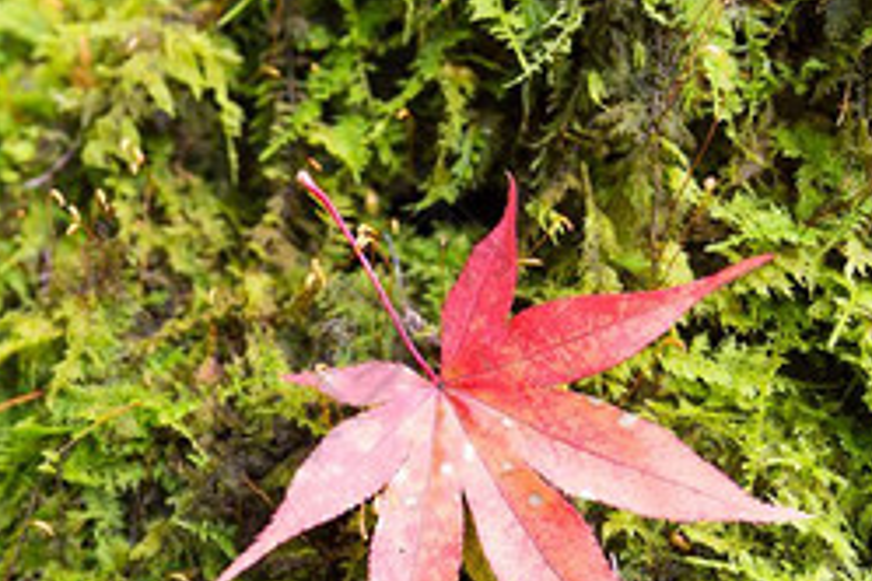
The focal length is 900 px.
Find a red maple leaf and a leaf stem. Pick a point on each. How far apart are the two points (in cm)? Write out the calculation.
Red maple leaf: pixel (513, 477), depth ≈ 9.6 cm
Leaf stem: pixel (369, 271), depth ≈ 10.3 cm
Offset in the image plane ≈ 2.7 cm
Depth offset = 10.3 - 9.6 = 0.7 cm
Total distance = sqrt(offset in the image plane^2 + depth offset^2) = sqrt(2.7^2 + 0.7^2) = 2.8 cm
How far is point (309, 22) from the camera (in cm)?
13.5
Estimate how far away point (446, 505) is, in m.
0.096
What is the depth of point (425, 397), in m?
0.103
